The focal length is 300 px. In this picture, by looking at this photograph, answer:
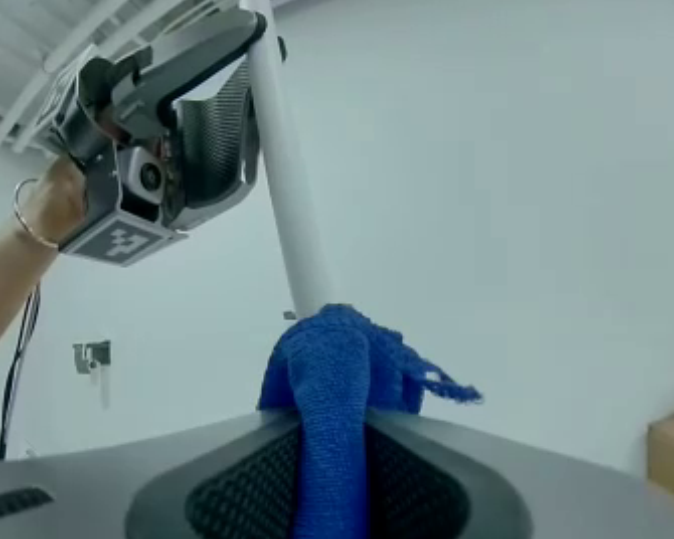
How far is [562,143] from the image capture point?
0.718 meters

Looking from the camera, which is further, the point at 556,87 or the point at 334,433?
the point at 556,87

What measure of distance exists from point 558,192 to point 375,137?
572mm

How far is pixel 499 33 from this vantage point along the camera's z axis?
836 millimetres

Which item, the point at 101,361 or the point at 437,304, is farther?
the point at 101,361

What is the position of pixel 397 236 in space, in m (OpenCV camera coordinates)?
(0.170, -0.094, 0.839)

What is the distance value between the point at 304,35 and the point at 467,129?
87.3 cm

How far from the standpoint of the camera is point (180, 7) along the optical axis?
111.5cm

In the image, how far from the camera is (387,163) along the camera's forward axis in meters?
0.890

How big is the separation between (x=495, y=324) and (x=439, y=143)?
1.793 ft

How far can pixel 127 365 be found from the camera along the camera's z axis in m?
1.126

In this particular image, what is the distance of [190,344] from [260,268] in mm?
395

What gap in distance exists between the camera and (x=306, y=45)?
1.114 meters

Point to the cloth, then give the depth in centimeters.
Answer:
(326, 417), 9.4 centimeters

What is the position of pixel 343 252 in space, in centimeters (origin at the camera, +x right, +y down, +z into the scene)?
(1.7, -5.0, 88.5)

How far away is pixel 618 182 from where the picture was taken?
0.645m

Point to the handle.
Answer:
(284, 198)

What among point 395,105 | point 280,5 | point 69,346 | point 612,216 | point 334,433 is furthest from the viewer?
point 69,346

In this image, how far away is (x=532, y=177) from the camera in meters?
0.736
